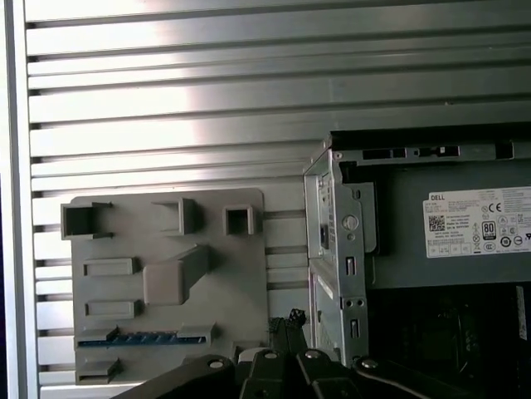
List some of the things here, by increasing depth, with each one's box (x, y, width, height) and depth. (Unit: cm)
open Dell computer case: [304, 123, 227, 275]; 21.3 cm
blue RAM module: [78, 332, 129, 15]; 35.2 cm

